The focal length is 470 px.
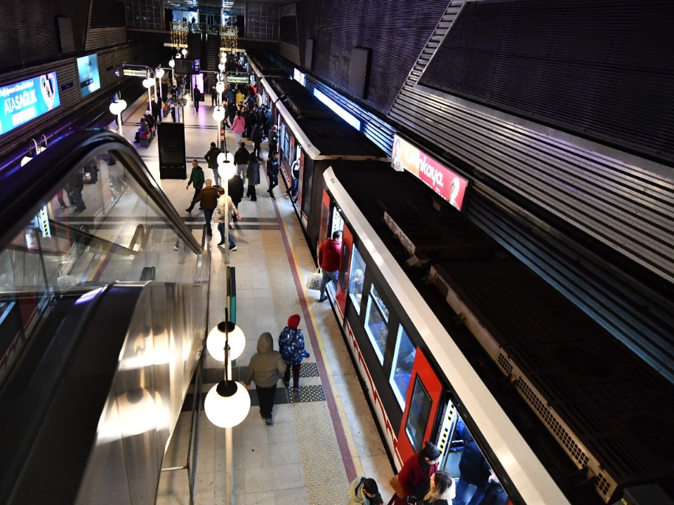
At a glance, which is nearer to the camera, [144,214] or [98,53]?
[144,214]

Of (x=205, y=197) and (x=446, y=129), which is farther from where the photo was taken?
(x=205, y=197)

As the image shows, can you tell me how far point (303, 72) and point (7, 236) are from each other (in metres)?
21.3

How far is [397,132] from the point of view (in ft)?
29.8

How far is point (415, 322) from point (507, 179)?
2690 millimetres

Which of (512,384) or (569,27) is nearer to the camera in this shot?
(512,384)

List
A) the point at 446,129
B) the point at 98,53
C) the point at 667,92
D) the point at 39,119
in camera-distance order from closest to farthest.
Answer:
the point at 667,92, the point at 446,129, the point at 39,119, the point at 98,53

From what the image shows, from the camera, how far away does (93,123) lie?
18.0 m

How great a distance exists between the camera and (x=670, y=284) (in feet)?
12.3

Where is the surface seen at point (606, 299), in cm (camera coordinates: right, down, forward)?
(243, 43, 431)

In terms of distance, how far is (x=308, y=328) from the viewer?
25.1ft

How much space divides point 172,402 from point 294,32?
2521 cm

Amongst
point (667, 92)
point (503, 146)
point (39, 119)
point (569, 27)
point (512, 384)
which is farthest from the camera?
point (39, 119)

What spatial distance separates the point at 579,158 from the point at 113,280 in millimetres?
4399

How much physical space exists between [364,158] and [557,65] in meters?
4.39

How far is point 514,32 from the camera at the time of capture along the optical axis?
6.12 metres

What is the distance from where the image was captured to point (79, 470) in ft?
5.00

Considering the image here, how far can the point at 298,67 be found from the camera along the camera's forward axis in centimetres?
2325

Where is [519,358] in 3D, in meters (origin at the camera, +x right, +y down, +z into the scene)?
(1.22, 0.71, 3.15)

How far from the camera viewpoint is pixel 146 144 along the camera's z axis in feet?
56.9

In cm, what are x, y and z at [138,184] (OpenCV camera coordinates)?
(-134, -46, 312)

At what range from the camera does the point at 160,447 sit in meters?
3.38

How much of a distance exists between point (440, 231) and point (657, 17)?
267 cm
